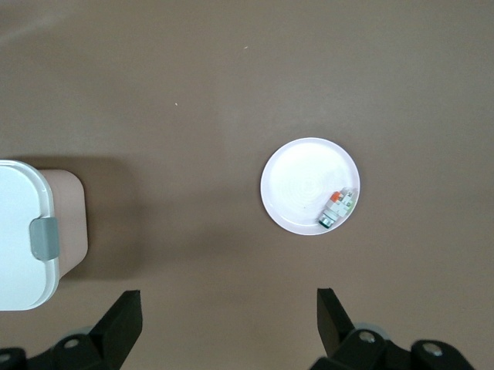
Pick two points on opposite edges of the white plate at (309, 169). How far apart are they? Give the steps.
True span ~ 18.4 cm
Edges: (261, 186), (360, 186)
Span in the image = 360 - 261 = 99 px
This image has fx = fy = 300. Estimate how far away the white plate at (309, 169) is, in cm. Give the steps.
Depth = focal length * true span / span in the image = 300 * 18.4 / 99 = 55.8 cm
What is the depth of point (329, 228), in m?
0.56
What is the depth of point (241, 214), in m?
0.59
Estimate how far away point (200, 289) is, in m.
0.61
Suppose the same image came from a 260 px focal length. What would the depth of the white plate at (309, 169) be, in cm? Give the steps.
Depth = focal length * true span / span in the image = 260 * 18.4 / 99 = 48.3 cm
